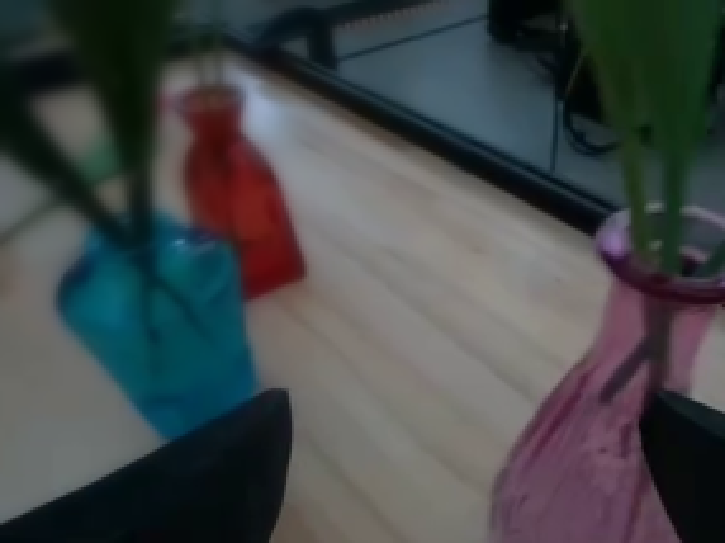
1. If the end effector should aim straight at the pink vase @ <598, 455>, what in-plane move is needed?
3.7 cm right; 3.3 cm down
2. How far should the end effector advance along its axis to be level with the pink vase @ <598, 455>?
Roughly 3.3 cm
